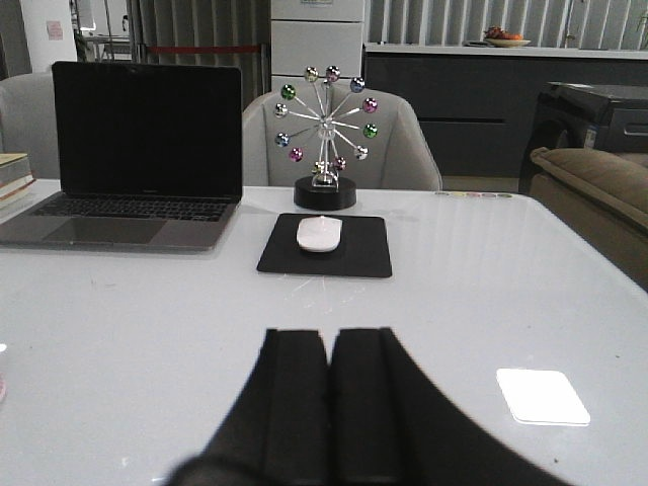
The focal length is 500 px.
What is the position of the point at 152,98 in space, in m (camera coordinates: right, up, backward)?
(-0.266, 0.209, -0.791)

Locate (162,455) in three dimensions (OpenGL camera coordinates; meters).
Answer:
(-0.107, -0.152, -0.341)

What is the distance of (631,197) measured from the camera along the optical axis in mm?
1188

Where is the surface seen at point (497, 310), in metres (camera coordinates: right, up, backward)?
(0.186, -0.083, -0.527)

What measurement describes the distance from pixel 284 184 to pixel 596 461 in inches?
32.23

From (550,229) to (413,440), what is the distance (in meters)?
0.74

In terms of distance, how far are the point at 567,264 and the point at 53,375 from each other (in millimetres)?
580

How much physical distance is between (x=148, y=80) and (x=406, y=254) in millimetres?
484

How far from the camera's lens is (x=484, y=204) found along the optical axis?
84.6 cm

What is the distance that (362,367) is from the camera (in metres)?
0.10

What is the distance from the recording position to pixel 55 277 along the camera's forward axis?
0.57 metres

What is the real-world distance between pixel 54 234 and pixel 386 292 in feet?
1.45

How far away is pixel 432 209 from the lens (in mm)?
820

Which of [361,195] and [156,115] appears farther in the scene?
[361,195]

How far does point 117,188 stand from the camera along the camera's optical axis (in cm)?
82.9

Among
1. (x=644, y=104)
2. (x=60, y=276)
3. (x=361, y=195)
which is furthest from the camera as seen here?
(x=644, y=104)

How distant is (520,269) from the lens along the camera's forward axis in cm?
61.6

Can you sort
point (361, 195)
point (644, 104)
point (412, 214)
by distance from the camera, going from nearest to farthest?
point (412, 214) < point (361, 195) < point (644, 104)

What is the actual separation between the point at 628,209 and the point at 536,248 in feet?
2.16

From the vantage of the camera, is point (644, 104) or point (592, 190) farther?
point (644, 104)

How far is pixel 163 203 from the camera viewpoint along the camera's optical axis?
2.581 ft

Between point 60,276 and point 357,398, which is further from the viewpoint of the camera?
point 60,276

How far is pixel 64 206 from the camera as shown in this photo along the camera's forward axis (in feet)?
2.50
